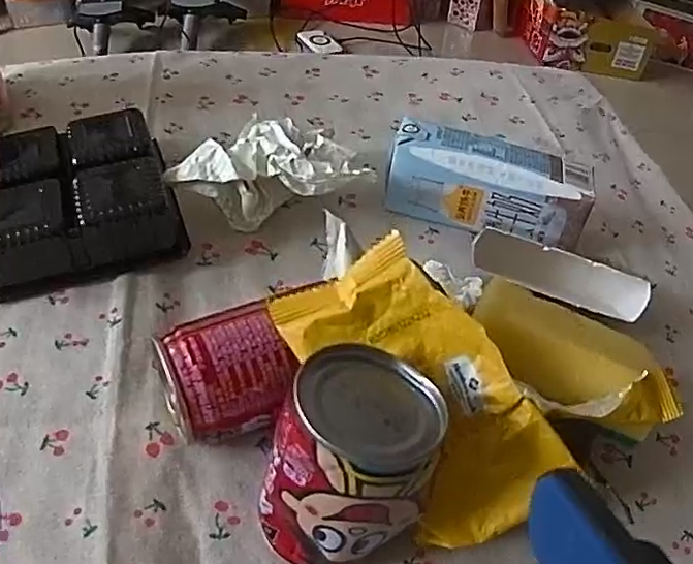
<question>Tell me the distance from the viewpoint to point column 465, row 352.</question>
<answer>About 8.8 in from the camera.</answer>
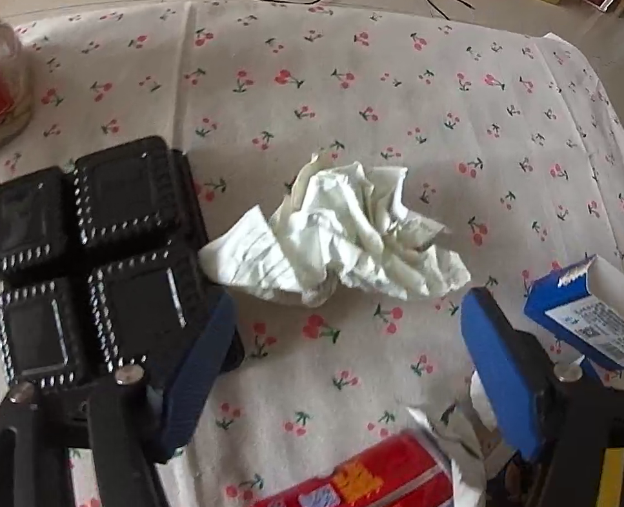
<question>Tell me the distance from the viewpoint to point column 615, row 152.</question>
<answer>About 10.6 in from the camera.</answer>
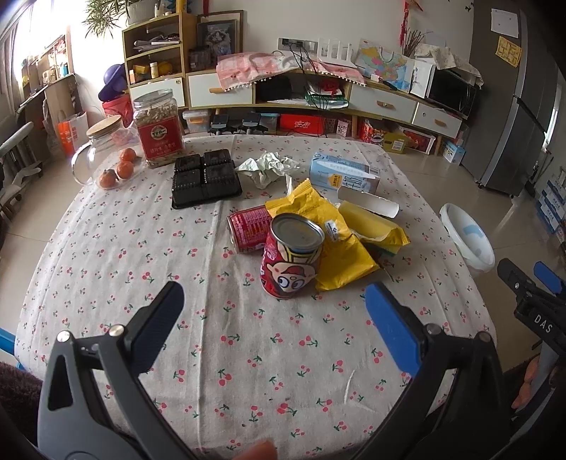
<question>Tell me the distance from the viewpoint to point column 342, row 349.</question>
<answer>About 7.4 in from the camera.</answer>
